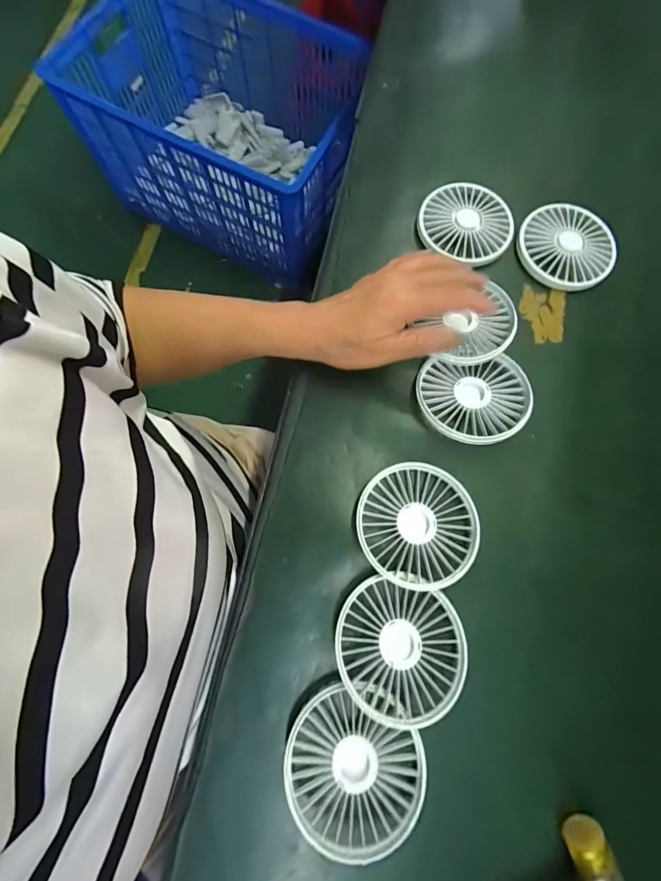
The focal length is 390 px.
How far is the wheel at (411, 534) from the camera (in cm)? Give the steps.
Opposite edges: (418, 462), (418, 590)
Real size: about 9.8 cm
Size in pixels = 590 - 462 = 128 px
Depth = focal length * real size / size in pixels = 390 * 9.8 / 128 = 29.9 cm
